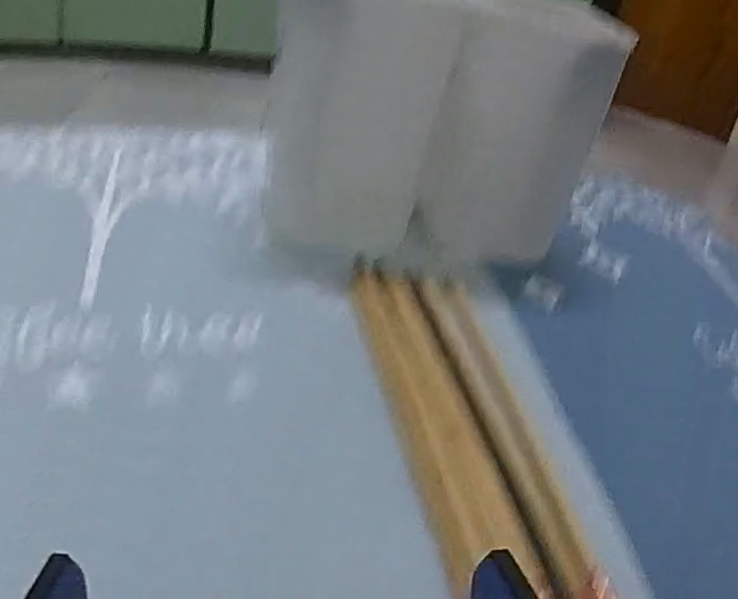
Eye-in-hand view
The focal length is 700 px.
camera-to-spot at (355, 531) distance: 19.5 cm
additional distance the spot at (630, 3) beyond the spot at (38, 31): 53.2 cm
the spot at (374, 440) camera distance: 22.5 cm
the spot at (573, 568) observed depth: 19.6 cm
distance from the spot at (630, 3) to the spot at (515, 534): 274.7 cm
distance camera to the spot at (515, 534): 20.2 cm
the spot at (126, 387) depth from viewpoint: 22.1 cm
